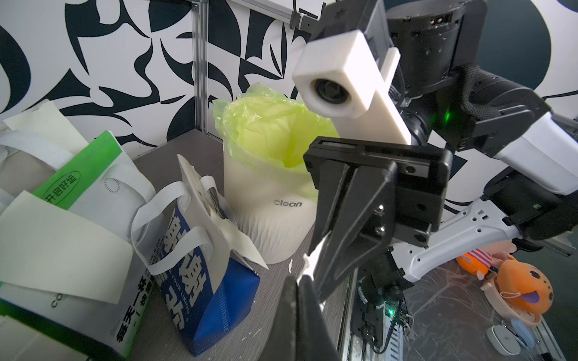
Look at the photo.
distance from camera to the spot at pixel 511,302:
545 mm
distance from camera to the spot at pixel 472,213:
341 mm
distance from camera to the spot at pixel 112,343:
276 mm
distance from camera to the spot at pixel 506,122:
180 mm
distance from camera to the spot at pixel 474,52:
162 mm
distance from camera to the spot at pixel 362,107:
102 mm
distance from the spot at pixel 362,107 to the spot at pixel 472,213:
370 mm
